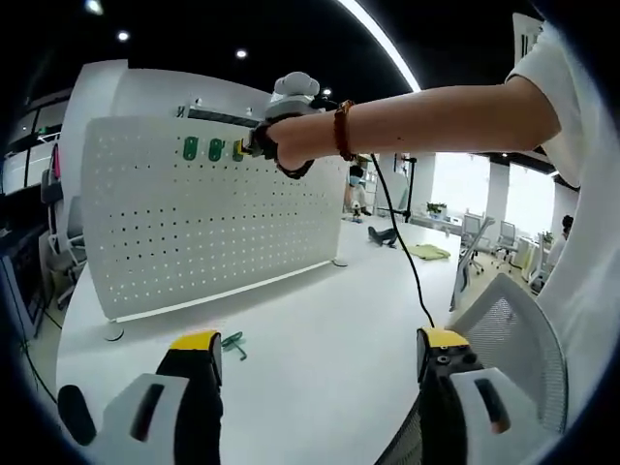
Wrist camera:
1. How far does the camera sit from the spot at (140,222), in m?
It's about 0.26 metres away.
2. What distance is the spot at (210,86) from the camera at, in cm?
Depth: 201 centimetres.
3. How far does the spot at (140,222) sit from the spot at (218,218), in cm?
Just about 16 centimetres.
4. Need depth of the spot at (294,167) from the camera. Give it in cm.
Maybe 25 centimetres.
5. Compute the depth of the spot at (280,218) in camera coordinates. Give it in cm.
I'd estimate 50 centimetres.
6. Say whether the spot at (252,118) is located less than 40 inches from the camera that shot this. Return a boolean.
false
